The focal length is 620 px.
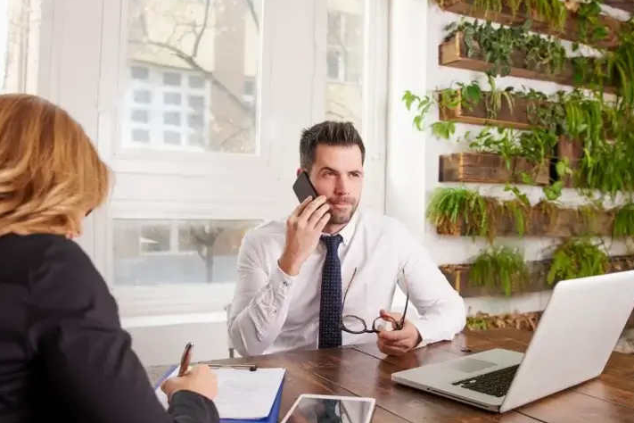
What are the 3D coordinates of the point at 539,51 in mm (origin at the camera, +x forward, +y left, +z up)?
(3132, -1148, 824)

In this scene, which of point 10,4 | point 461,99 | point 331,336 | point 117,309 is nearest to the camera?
point 117,309

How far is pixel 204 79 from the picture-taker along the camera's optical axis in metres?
2.63

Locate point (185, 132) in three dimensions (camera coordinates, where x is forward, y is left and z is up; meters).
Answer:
(2.59, 0.54, 0.33)

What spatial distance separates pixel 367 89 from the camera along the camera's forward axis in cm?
302

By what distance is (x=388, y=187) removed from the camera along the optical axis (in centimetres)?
305

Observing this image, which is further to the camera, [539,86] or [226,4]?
[539,86]

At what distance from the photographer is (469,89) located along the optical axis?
2.89m

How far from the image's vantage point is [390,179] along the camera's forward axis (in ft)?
10.0

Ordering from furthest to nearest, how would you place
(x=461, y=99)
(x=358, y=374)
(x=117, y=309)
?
1. (x=461, y=99)
2. (x=358, y=374)
3. (x=117, y=309)

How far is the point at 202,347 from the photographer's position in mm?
2504

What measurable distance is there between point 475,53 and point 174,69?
140cm

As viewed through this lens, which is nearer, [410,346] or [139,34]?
[410,346]

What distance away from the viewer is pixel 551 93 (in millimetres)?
3289

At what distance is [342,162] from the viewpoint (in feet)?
6.86

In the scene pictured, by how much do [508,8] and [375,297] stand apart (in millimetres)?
1749

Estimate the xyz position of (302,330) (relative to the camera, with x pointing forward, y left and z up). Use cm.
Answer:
(205, 5, -39)

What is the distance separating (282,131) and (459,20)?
1.05 metres

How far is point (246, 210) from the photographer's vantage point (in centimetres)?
269

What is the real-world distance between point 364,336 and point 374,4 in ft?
5.68

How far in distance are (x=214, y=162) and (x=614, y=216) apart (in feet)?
7.48

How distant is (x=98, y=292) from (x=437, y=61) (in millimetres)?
2404

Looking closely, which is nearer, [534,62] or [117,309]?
[117,309]
